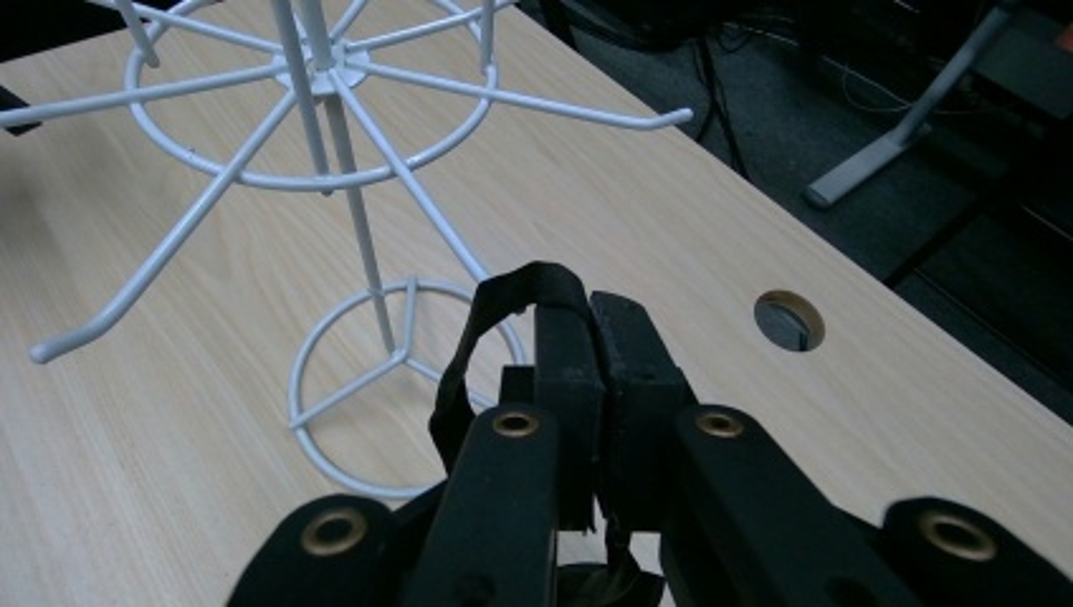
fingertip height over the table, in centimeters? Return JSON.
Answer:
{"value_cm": 21.1}
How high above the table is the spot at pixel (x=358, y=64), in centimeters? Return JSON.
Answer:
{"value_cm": 20.5}
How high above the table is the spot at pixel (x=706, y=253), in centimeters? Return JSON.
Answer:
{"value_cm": 0.0}
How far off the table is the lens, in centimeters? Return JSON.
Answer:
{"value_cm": 30.8}
